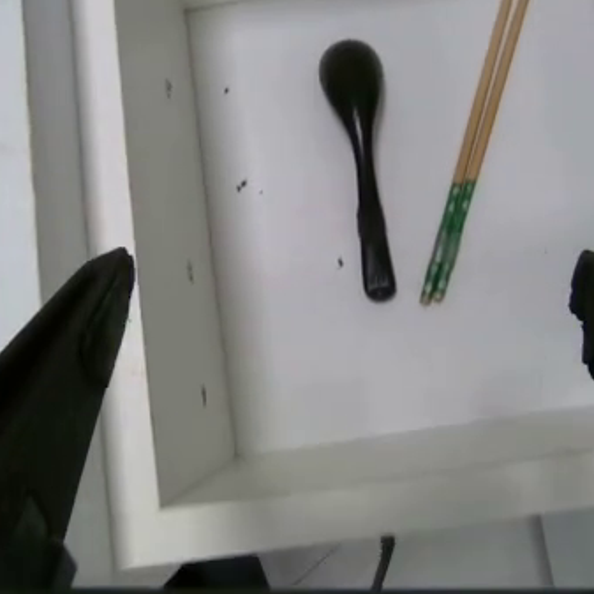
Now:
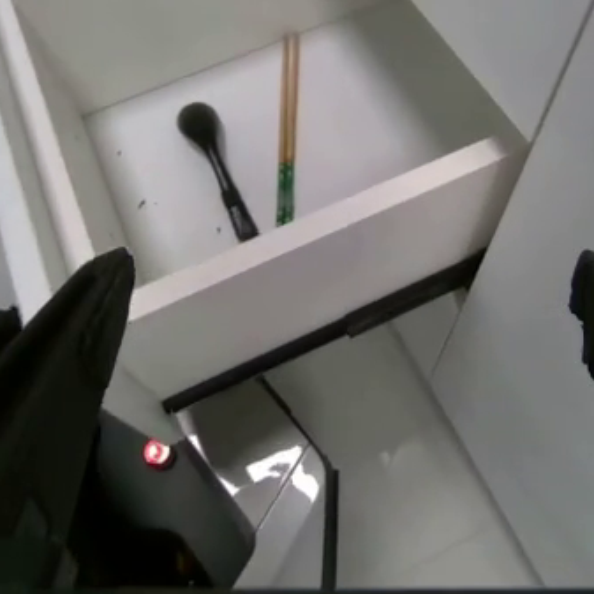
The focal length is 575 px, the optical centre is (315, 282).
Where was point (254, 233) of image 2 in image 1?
[389, 292]
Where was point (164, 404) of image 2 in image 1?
hidden
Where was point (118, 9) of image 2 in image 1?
out of view
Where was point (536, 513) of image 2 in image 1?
out of view
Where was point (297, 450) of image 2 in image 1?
hidden
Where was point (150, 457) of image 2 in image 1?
hidden
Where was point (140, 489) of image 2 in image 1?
hidden
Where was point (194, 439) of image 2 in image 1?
hidden
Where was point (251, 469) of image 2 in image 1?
hidden
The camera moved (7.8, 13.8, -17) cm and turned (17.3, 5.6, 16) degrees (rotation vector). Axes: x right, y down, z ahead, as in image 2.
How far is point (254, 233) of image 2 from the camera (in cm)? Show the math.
In image 1: (389, 292)
Lens distortion: small
With the camera's turn undone = (389, 292) rotated by (-17.3, -5.6, -16) degrees = (360, 455)
Parallax in y = 455 - 233 = 222 px
Pixels from centre = 455 - 282 = 173 px
Depth = (focal length * move down - pixels from centre * move ahead) / parallax = (575 * 13.8 - 173 * (-17)) / 222 = (7935 - (-2941)) / 222 = 10876 / 222 = 49.0 cm
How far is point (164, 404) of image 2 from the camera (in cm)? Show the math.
In image 1: hidden, so can't triangulate
Depth: about 43.3 cm
